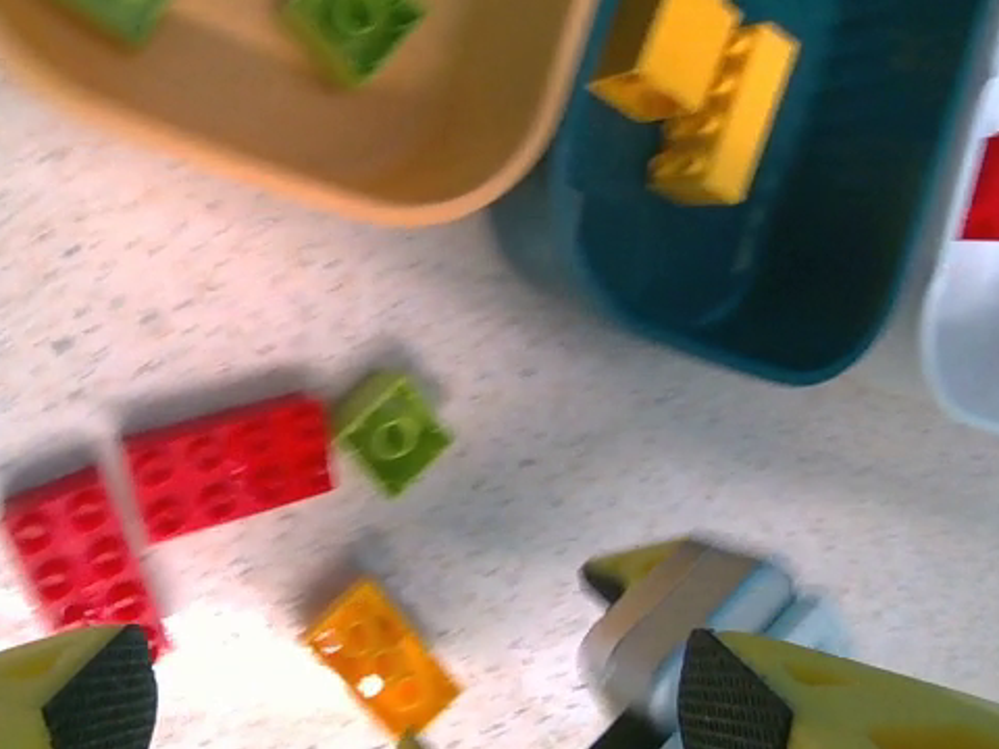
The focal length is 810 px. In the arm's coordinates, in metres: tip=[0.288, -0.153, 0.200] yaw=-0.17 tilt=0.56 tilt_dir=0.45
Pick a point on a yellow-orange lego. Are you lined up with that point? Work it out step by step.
Yellow-orange lego: at (367, 639)
Spot straight below the gripper: (152, 398)
Offset right in the picture ≈ 0.065 m
Offset up in the picture ≈ -0.088 m
Picture right, in the arm's axes = (cos(yaw), sin(yaw)) = (cos(-0.17), sin(-0.17)) = (0.986, -0.169)
Picture up, in the arm's axes = (-sin(yaw), cos(yaw)) = (0.169, 0.986)
Move = offset right × picture right + offset up × picture up = 0.065 × (0.986, -0.169) + (-0.088) × (0.169, 0.986) = (0.049, -0.098) m
Target = tip + move = (0.288, -0.153) + (0.049, -0.098) = (0.337, -0.251) m
Length of the move = √(0.049² + (-0.098)²) = 0.110 m
Lined up (within 0.02 m)? 0.110 ≥ 0.02, so no
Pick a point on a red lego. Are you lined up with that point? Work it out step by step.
Red lego: at (227, 467)
Spot straight below the gripper: (152, 398)
Offset right in the picture ≈ 0.019 m
Offset up in the picture ≈ -0.020 m
Picture right, in the arm's axes = (cos(yaw), sin(yaw)) = (cos(-0.17), sin(-0.17)) = (0.986, -0.169)
Picture up, in the arm's axes = (-sin(yaw), cos(yaw)) = (0.169, 0.986)
Move = offset right × picture right + offset up × picture up = 0.019 × (0.986, -0.169) + (-0.020) × (0.169, 0.986) = (0.015, -0.023) m
Target = tip + move = (0.288, -0.153) + (0.015, -0.023) = (0.303, -0.176) m
Length of the move = √(0.015² + (-0.023)²) = 0.027 m
Lined up (within 0.02 m)? 0.027 ≥ 0.02, so no
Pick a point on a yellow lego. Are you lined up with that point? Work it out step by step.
Yellow lego: at (677, 21)
Spot straight below the gripper: (152, 398)
Offset right in the picture ≈ 0.174 m
Offset up in the picture ≈ 0.124 m
Picture right, in the arm's axes = (cos(yaw), sin(yaw)) = (cos(-0.17), sin(-0.17)) = (0.986, -0.169)
Picture up, in the arm's axes = (-sin(yaw), cos(yaw)) = (0.169, 0.986)
Move = offset right × picture right + offset up × picture up = 0.174 × (0.986, -0.169) + 0.124 × (0.169, 0.986) = (0.193, 0.093) m
Target = tip + move = (0.288, -0.153) + (0.193, 0.093) = (0.481, -0.060) m
Length of the move = √(0.193² + 0.093²) = 0.214 m
Lined up (within 0.02 m)? 0.214 ≥ 0.02, so no
